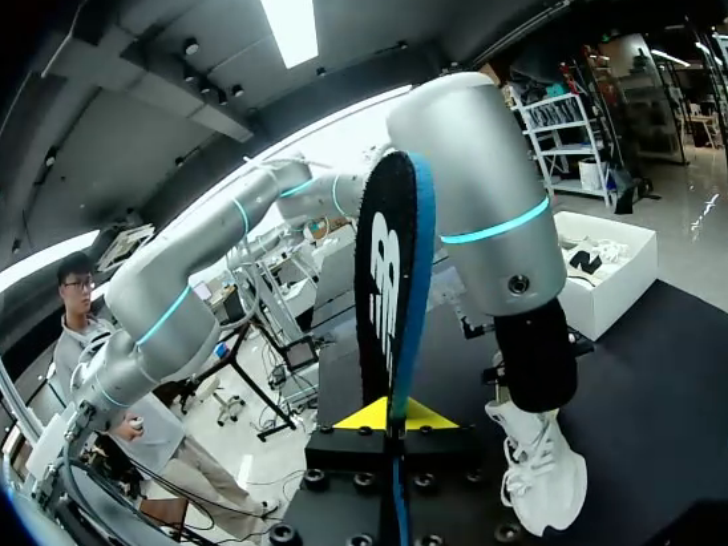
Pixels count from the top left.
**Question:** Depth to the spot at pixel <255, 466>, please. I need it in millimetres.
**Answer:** 1651 millimetres

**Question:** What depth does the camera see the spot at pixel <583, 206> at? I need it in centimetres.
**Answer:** 262 centimetres

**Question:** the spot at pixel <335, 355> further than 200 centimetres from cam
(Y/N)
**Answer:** N

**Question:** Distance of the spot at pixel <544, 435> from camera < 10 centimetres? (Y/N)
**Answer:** N

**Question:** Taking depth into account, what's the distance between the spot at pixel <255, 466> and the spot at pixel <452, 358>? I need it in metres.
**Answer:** 1.94 metres

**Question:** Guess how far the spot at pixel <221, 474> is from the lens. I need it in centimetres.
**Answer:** 103 centimetres

